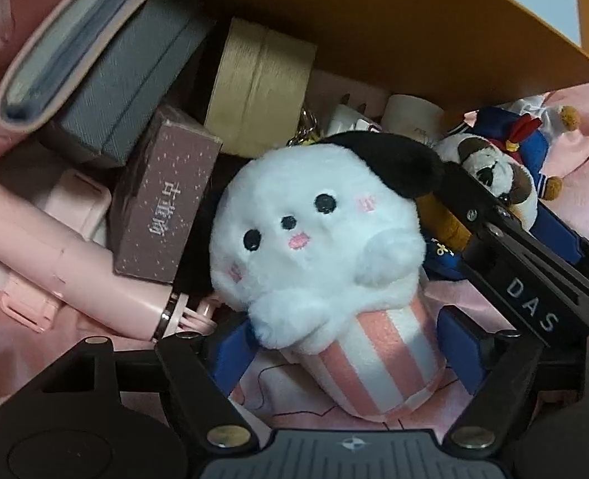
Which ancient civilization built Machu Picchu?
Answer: The Inca
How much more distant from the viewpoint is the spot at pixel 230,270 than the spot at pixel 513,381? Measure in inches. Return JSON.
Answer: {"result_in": 2.8}
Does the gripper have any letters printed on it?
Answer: Yes, there are letters printed on its dark arm.
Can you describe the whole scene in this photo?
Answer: A white plush dog with a black ear and a pink-and-white striped lower part lies among a clutter of small boxes and other items on pink fabric. Another plush with a brown-and-white face and blue clothing sits to the right. Dark gripper parts, one marked with the letters DAS, reach in from the bottom and right.
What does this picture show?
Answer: It shows a gripper reaching around a soft plush toy in a cluttered spot with small boxes, pink objects and another plush.
